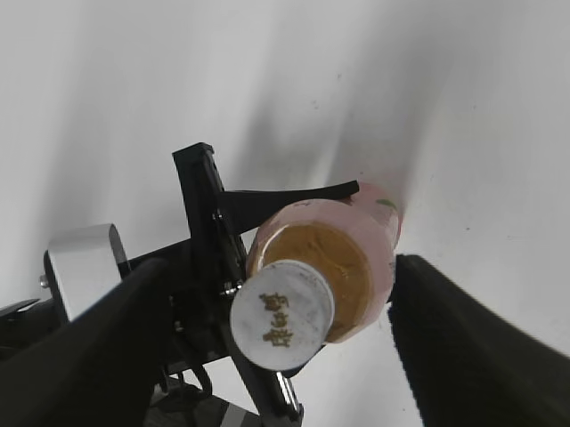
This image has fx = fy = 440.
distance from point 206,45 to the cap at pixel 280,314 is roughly 11.8 inches
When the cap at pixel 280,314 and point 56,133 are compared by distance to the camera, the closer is the cap at pixel 280,314.
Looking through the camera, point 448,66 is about 12.6 inches away.
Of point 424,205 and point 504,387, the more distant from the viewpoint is point 424,205.
